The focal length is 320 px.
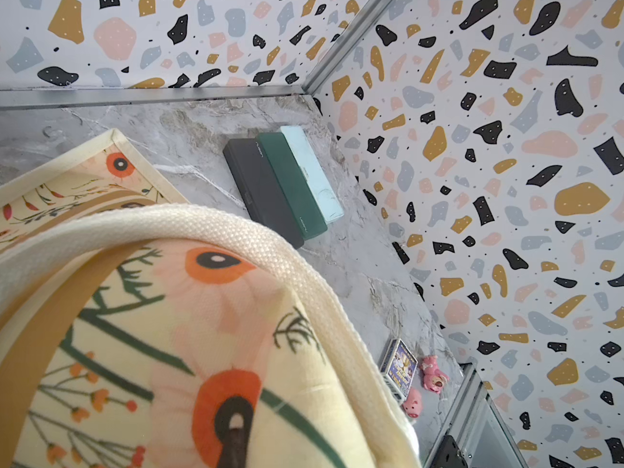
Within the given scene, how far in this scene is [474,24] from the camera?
68.6 centimetres

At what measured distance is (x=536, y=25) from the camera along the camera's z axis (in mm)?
649

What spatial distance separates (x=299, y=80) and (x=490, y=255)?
562 mm

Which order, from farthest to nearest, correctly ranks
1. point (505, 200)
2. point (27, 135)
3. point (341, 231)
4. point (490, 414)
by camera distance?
point (490, 414), point (505, 200), point (341, 231), point (27, 135)

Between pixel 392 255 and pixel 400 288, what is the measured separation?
73mm

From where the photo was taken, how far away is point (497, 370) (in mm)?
828

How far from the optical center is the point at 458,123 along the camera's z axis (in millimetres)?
738

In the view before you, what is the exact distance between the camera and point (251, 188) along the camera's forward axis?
1.715 ft

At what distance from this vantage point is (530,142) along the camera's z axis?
27.19 inches

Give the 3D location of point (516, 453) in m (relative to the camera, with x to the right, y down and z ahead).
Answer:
(0.481, 0.497, 0.833)

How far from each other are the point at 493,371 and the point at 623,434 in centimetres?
22.5

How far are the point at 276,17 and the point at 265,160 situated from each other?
22.3 cm

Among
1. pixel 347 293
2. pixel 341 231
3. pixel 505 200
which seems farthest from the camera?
pixel 505 200

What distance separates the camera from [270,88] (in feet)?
2.361

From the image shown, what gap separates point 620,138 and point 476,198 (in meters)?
0.208

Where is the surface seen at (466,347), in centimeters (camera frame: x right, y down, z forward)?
(36.8, 26.3, 85.1)

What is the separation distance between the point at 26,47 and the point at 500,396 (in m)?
1.082

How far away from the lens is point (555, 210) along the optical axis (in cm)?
69.8

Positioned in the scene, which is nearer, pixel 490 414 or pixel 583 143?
pixel 583 143

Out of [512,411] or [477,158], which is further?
[512,411]

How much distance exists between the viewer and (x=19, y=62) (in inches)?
13.33

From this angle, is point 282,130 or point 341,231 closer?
point 282,130

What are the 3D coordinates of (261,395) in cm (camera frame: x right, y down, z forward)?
(-1.5, 4.4, 8.9)
